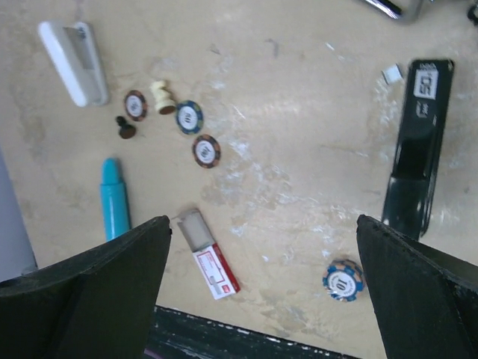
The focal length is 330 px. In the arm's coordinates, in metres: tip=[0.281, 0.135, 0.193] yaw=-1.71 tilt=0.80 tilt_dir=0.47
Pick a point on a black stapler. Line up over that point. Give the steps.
Black stapler: pixel (431, 72)
Where the gripper would land: (360, 181)
Error right in the image ≈ 0.055 m
Error up in the image ≈ 0.088 m
Image right, in the arm's axes = (cos(yaw), sin(yaw)) = (cos(-1.71), sin(-1.71)) = (-0.139, -0.990)
Image up, in the arm's axes = (-sin(yaw), cos(yaw)) = (0.990, -0.139)
Move = error right × image right + error up × image up = 0.055 × (-0.139, -0.990) + 0.088 × (0.990, -0.139) = (0.079, -0.067) m
Target = tip + move = (0.281, 0.135) + (0.079, -0.067) = (0.360, 0.068) m
Length of the move = √(0.079² + (-0.067)²) = 0.104 m
Already lined up (within 0.02 m)? 0.104 ≥ 0.02, so no
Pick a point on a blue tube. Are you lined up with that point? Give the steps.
Blue tube: pixel (112, 186)
Where the gripper would land: (360, 181)
Error right in the image ≈ -0.335 m
Error up in the image ≈ -0.032 m
Image right, in the arm's axes = (cos(yaw), sin(yaw)) = (cos(-1.71), sin(-1.71)) = (-0.139, -0.990)
Image up, in the arm's axes = (-sin(yaw), cos(yaw)) = (0.990, -0.139)
Move = error right × image right + error up × image up = -0.335 × (-0.139, -0.990) + (-0.032) × (0.990, -0.139) = (0.015, 0.336) m
Target = tip + move = (0.281, 0.135) + (0.015, 0.336) = (0.296, 0.471) m
Length of the move = √(0.015² + 0.336²) = 0.336 m
Lined up (within 0.02 m)? 0.336 ≥ 0.02, so no
